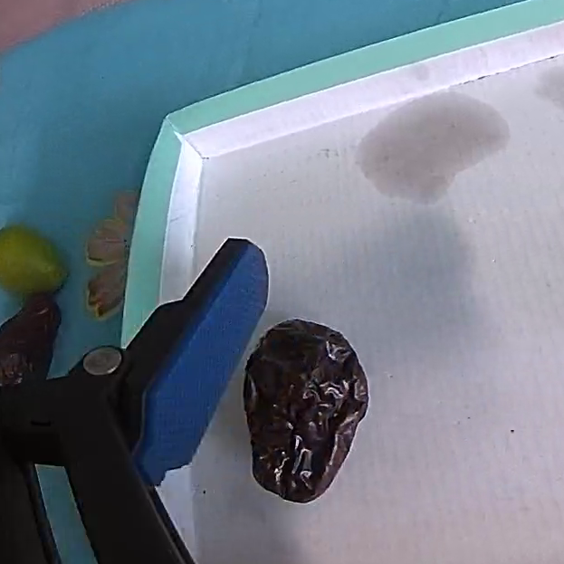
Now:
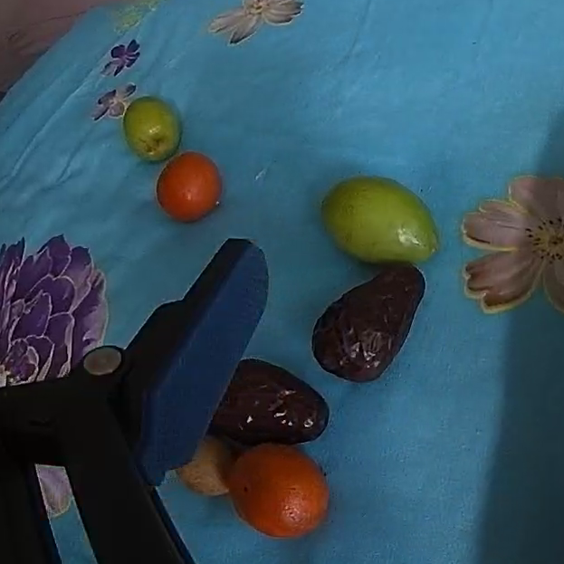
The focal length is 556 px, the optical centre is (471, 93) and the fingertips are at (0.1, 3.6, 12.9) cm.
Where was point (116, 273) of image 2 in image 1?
out of view
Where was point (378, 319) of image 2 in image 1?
[14, 343]
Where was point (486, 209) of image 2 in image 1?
[100, 230]
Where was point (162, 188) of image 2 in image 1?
out of view
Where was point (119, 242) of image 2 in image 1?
out of view
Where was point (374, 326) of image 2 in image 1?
[10, 349]
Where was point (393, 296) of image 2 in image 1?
[29, 322]
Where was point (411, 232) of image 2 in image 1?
[35, 265]
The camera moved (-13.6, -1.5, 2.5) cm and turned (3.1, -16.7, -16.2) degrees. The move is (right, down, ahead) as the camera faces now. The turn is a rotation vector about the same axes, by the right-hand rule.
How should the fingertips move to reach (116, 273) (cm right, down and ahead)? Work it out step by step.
In image 1: out of view, so can't triangulate
Depth by eye ≈ 24.5 cm
Right of the camera ≈ -19.3 cm
Down from the camera ≈ 9.8 cm
From the fingertips = (right, down, depth) − fingertips = (-19.3, 9.8, 24.5) − (0.1, 3.6, 12.9) = (-19.4, 6.2, 11.6) cm
Between the fingers? no
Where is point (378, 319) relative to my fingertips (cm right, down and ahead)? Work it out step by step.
In image 1: (14, 343)
Lens distortion: too large to triangulate
Depth by eye ≈ 18.6 cm
Right of the camera ≈ -3.3 cm
Down from the camera ≈ 8.1 cm
From the fingertips = (right, down, depth) − fingertips = (-3.3, 8.1, 18.6) − (0.1, 3.6, 12.9) = (-3.4, 4.5, 5.7) cm
Between the fingers? no
